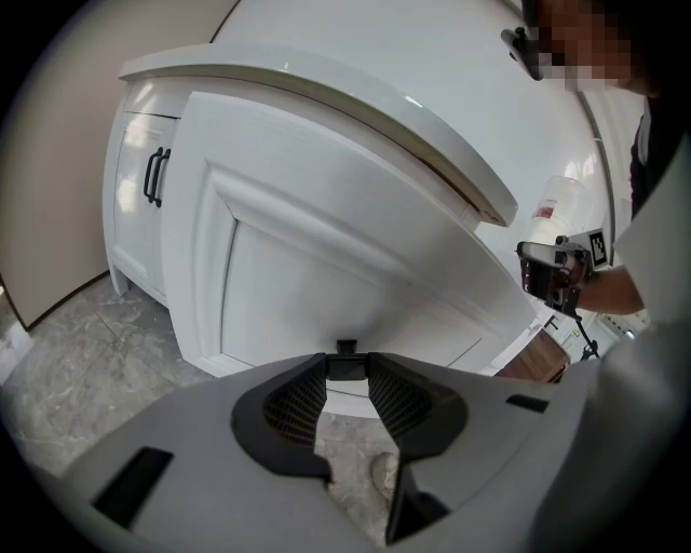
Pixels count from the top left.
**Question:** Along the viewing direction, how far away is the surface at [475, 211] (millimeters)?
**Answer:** 226

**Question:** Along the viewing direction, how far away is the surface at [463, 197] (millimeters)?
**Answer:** 214

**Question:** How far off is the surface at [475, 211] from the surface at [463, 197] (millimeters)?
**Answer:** 38

